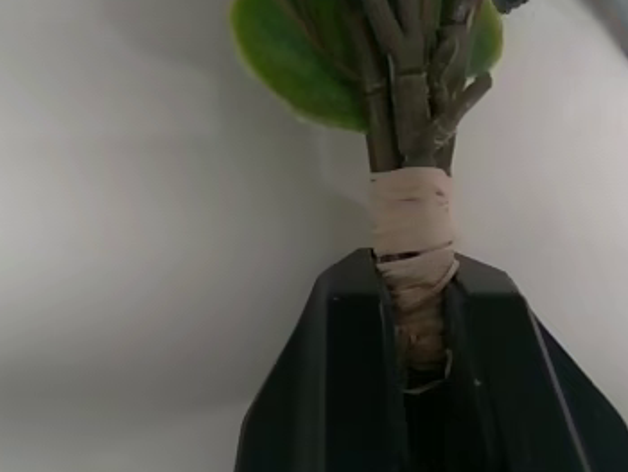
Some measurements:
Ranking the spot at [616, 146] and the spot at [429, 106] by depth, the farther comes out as the spot at [616, 146].
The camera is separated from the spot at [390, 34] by 8.6 centimetres.
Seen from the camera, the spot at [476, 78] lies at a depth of 9.5 centimetres.
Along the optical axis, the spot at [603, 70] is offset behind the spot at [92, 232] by 3.9 centimetres.
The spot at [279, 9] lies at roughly 9.6 centimetres from the camera.
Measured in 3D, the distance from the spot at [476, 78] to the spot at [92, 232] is 6.0 centimetres.
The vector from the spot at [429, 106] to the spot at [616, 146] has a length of 7.1 centimetres.
